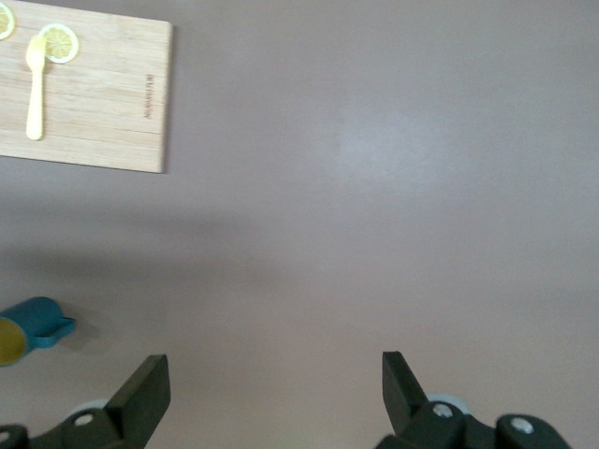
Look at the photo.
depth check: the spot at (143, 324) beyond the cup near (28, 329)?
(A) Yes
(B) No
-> A
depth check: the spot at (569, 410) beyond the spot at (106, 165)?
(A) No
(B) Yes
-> B
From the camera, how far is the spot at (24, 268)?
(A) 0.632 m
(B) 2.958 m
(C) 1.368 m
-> A
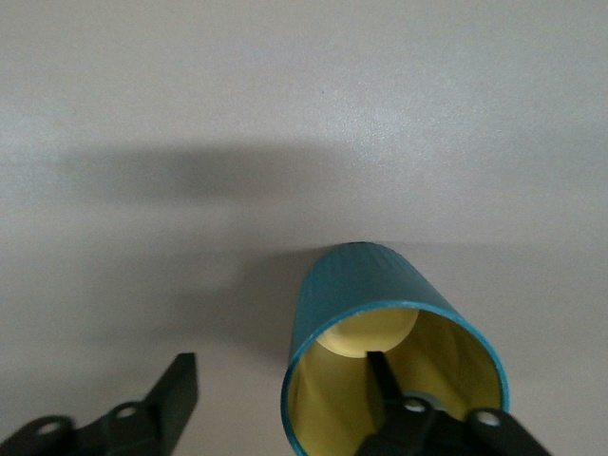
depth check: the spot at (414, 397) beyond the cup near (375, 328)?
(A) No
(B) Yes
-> A
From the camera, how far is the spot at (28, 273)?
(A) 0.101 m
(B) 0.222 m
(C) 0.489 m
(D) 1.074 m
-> B
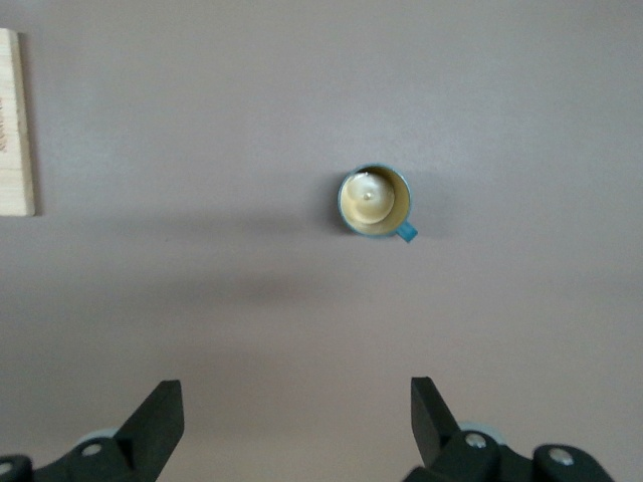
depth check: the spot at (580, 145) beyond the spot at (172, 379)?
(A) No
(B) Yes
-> A
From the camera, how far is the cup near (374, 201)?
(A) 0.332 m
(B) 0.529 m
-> B
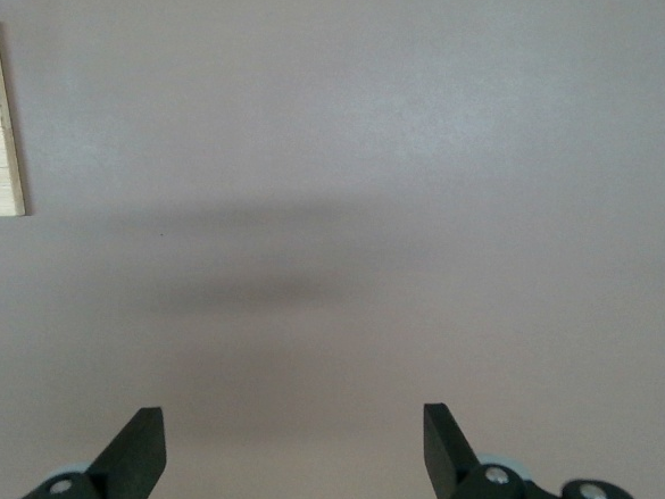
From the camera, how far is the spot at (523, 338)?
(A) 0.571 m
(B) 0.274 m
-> A
